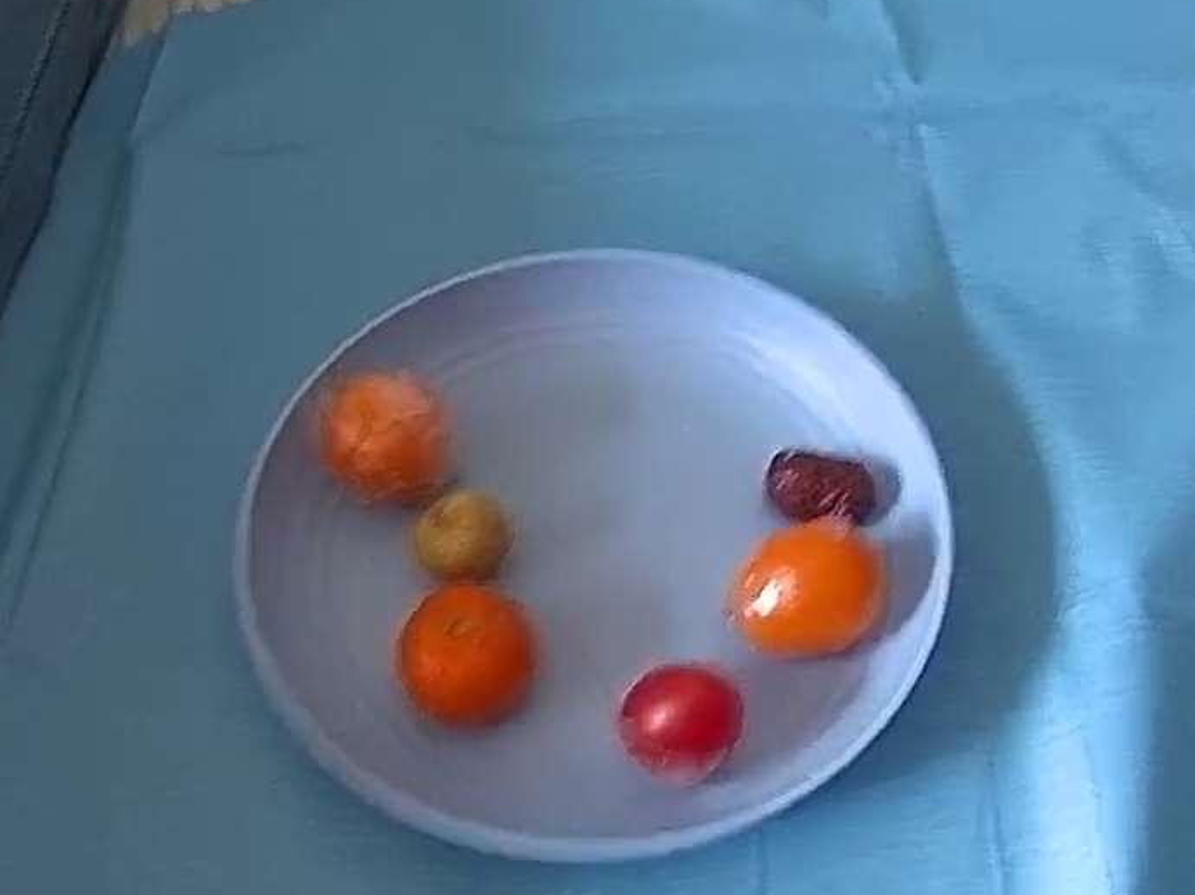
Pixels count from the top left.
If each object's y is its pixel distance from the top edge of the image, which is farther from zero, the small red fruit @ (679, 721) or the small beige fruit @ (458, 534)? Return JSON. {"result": "the small red fruit"}
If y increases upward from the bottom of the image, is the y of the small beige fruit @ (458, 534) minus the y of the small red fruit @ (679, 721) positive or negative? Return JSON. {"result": "positive"}
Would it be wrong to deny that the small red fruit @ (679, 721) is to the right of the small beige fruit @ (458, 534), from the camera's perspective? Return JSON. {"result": "yes"}
